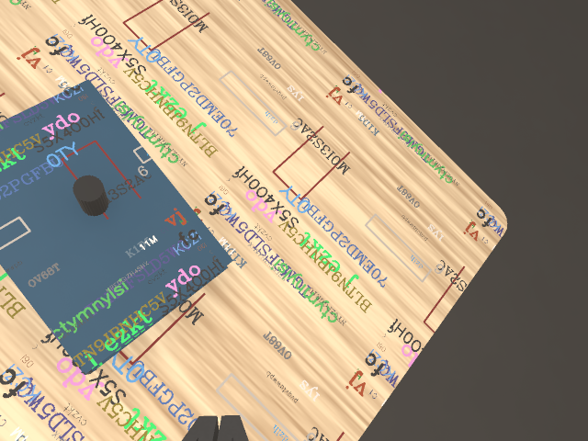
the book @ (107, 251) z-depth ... 0.30 m
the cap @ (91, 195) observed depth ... 0.28 m
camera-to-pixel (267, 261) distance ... 0.36 m
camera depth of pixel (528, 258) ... 0.43 m
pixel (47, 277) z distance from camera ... 0.29 m
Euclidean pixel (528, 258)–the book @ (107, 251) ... 0.38 m
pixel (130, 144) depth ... 0.33 m
